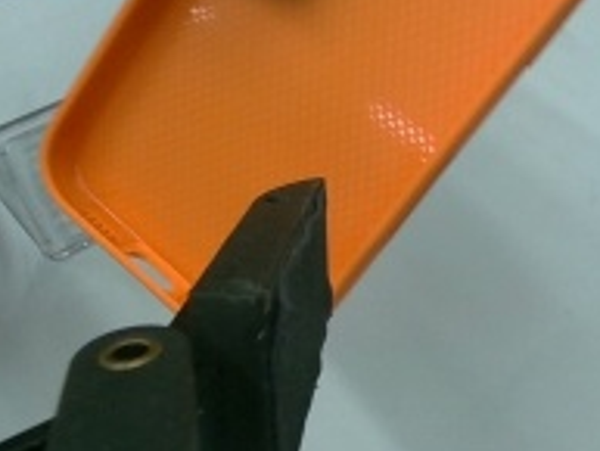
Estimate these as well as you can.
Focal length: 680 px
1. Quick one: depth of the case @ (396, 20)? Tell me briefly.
13 cm.
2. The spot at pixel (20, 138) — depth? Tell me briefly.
Roughly 28 cm from the viewpoint.
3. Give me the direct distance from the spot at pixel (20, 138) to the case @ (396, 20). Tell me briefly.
About 19 cm apart.
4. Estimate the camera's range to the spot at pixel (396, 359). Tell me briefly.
26 cm.
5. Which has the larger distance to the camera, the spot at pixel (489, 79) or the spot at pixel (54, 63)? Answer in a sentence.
The spot at pixel (54, 63) is deeper.
